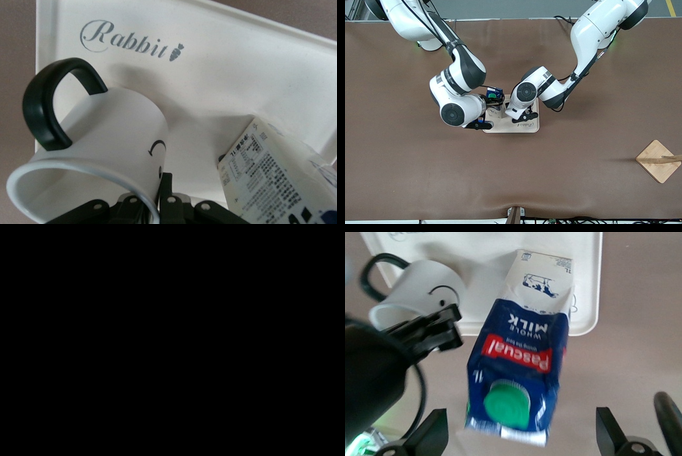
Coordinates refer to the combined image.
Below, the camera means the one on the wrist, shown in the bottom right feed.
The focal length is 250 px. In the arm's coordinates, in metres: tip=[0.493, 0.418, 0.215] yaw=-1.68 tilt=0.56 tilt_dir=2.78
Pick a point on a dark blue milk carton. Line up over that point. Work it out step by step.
Dark blue milk carton: at (524, 339)
Where the gripper would land: (527, 384)
Offset right in the image ≈ -0.010 m
Offset up in the image ≈ 0.006 m
Image right, in the arm's axes = (cos(yaw), sin(yaw)) = (cos(-1.68), sin(-1.68)) = (-0.109, -0.994)
Image up, in the arm's axes = (-sin(yaw), cos(yaw)) = (0.994, -0.109)
Move = offset right * image right + offset up * image up = -0.010 * (-0.109, -0.994) + 0.006 * (0.994, -0.109) = (0.007, 0.009) m
Goal = tip + move = (0.493, 0.418) + (0.007, 0.009) = (0.500, 0.427) m
Distance to move = sqrt(0.007^2 + 0.009^2) = 0.011 m
Lined up before the move (within 0.02 m)? 0.011 < 0.02, so yes
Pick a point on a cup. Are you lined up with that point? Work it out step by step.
Cup: at (421, 289)
Where the gripper would land: (527, 384)
Offset right in the image ≈ -0.143 m
Offset up in the image ≈ 0.001 m
Image right, in the arm's axes = (cos(yaw), sin(yaw)) = (cos(-1.68), sin(-1.68)) = (-0.109, -0.994)
Image up, in the arm's axes = (-sin(yaw), cos(yaw)) = (0.994, -0.109)
Move = offset right * image right + offset up * image up = -0.143 * (-0.109, -0.994) + 0.001 * (0.994, -0.109) = (0.017, 0.142) m
Goal = tip + move = (0.493, 0.418) + (0.017, 0.142) = (0.510, 0.560) m
Distance to move = sqrt(0.017^2 + 0.142^2) = 0.143 m
Lined up (within 0.02 m)? 0.143 >= 0.02, so no
